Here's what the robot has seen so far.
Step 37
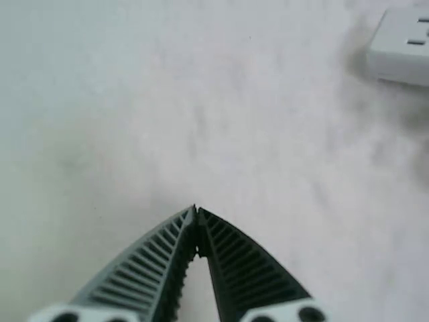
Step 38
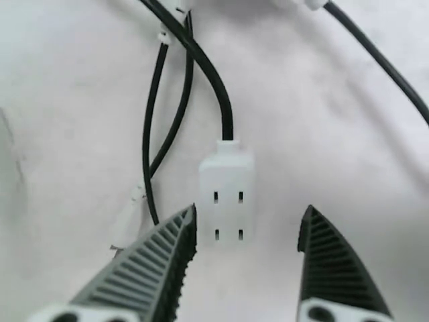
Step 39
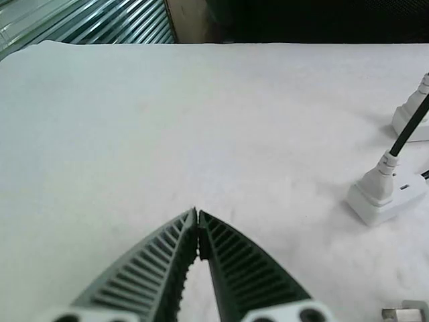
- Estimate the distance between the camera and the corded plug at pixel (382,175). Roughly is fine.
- approx. 7 inches
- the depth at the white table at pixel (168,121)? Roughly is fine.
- approx. 10 inches
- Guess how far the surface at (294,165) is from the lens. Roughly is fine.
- approx. 9 inches
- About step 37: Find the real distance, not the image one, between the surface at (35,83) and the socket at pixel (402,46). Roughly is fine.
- approx. 7 inches
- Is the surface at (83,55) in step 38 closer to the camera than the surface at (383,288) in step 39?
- yes
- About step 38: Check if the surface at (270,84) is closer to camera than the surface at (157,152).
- yes
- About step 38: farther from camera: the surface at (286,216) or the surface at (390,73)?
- the surface at (286,216)
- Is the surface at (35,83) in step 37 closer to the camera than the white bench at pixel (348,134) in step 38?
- no
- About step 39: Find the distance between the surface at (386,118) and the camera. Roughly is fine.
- approx. 10 inches
